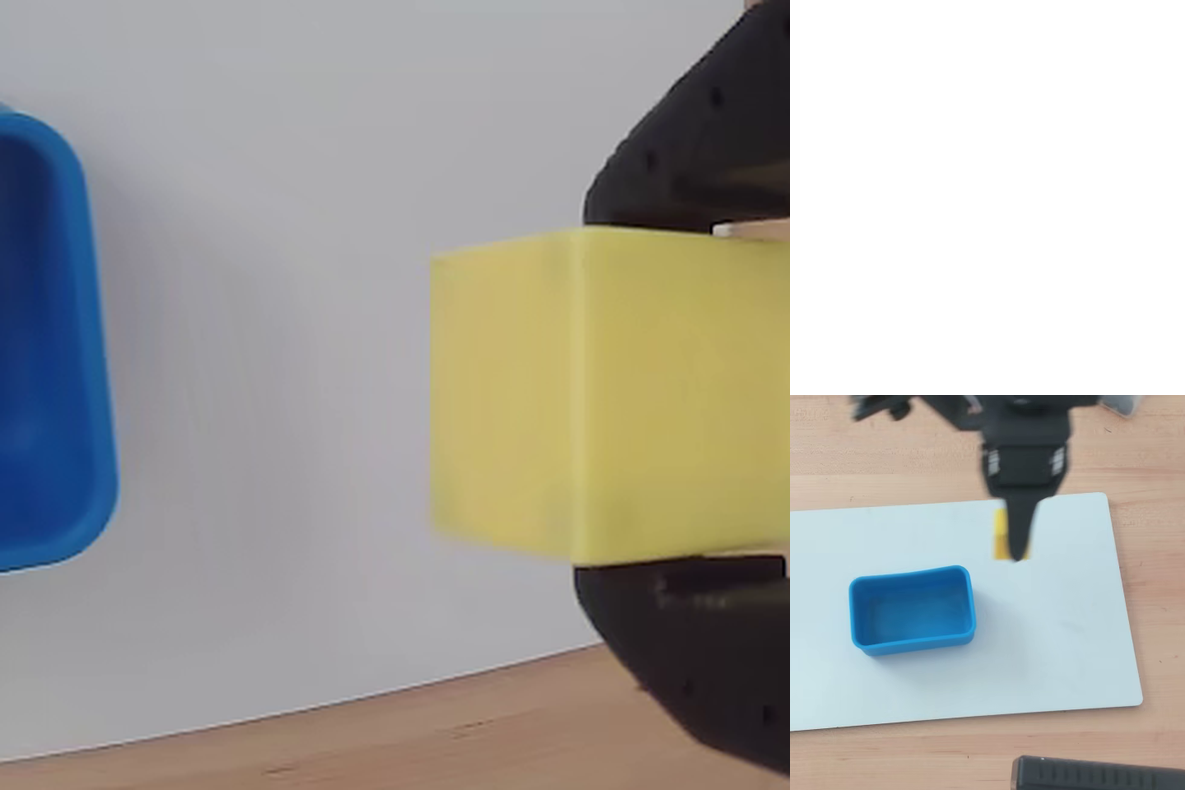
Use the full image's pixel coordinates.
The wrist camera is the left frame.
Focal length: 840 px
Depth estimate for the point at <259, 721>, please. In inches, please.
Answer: I'd say 10.2in.
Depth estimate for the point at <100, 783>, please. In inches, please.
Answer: It's about 9.6in away.
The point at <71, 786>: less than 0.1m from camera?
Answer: No.
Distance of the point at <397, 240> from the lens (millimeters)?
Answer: 249mm from the camera.
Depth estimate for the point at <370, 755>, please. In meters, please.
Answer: Close to 0.272m.
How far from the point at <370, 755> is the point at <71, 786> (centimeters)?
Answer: The distance is about 9.7cm.
